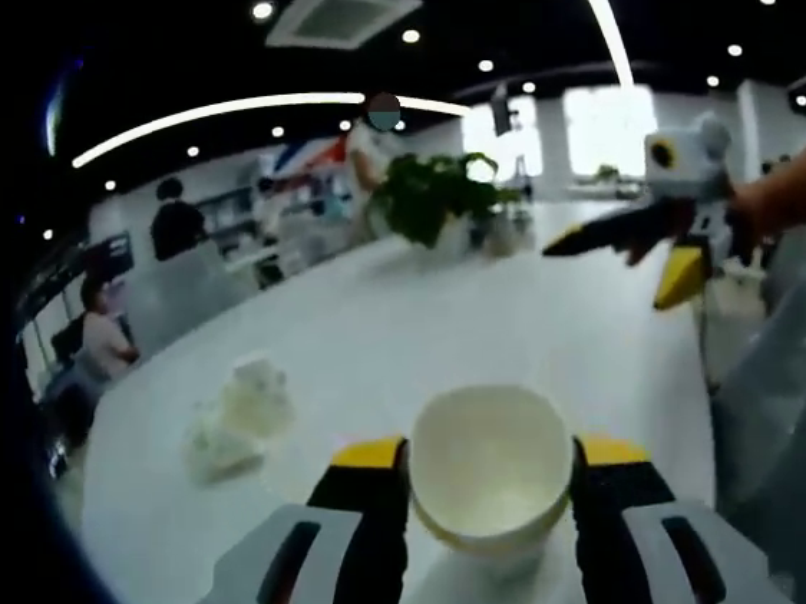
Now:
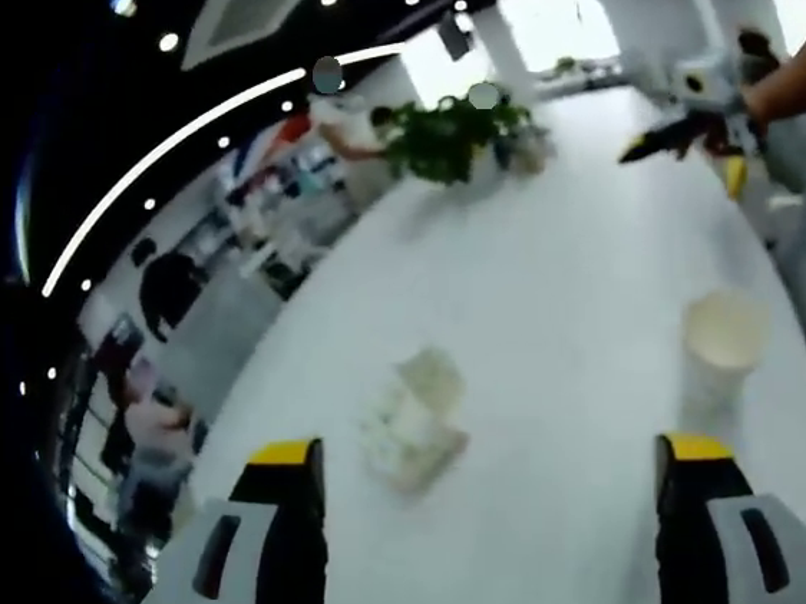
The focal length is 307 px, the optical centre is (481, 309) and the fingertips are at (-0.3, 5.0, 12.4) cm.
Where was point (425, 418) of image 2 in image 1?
[222, 416]
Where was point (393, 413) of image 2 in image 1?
[214, 405]
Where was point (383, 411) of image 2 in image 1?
[212, 401]
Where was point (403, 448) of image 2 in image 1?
[197, 435]
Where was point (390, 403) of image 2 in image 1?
[218, 397]
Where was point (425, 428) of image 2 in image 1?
[218, 425]
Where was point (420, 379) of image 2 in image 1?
[248, 389]
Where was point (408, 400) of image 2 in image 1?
[224, 398]
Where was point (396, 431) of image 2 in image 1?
[205, 419]
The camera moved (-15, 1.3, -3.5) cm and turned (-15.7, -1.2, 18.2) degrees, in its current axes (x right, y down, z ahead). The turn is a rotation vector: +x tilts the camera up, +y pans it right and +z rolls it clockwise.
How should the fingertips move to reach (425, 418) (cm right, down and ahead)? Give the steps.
Same point in image 1: (222, 416)
Lens distortion: too large to triangulate
Depth: about 26.8 cm
Right of the camera: about -5.2 cm
Down from the camera: about 10.0 cm
From the fingertips = (right, down, depth) - fingertips = (-5.2, 10.0, 26.8) - (-0.3, 5.0, 12.4) = (-4.9, 5.0, 14.4) cm
Is that point where the fingertips would close? no
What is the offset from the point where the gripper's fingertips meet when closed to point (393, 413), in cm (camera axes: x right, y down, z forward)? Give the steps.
Same point in image 1: (214, 405)
Lens distortion: too large to triangulate
Depth: about 28.7 cm
Right of the camera: about -8.8 cm
Down from the camera: about 10.5 cm
From the fingertips = (right, down, depth) - fingertips = (-8.8, 10.5, 28.7) - (-0.3, 5.0, 12.4) = (-8.5, 5.5, 16.3) cm
Is that point where the fingertips would close? no
